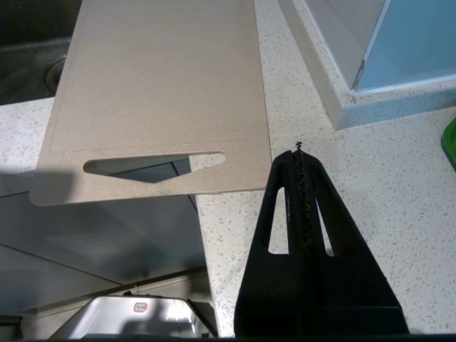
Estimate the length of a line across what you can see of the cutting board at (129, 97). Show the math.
Physical size ≈ 25.1 cm
Endpoints: (54, 103), (262, 88)
Size in pixels = √((262 − 54)² + (103 − 88)²) = 209 px
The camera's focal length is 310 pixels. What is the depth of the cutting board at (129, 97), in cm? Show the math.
Distance = focal length × physical size / size in pixels = 310 × 25.1 / 209 = 37.2 cm
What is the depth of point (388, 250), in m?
0.301
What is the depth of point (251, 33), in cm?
44.0
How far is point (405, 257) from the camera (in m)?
0.299
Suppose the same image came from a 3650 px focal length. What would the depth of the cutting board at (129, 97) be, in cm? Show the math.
Distance = focal length × physical size / size in pixels = 3650 × 25.1 / 209 = 438.3 cm
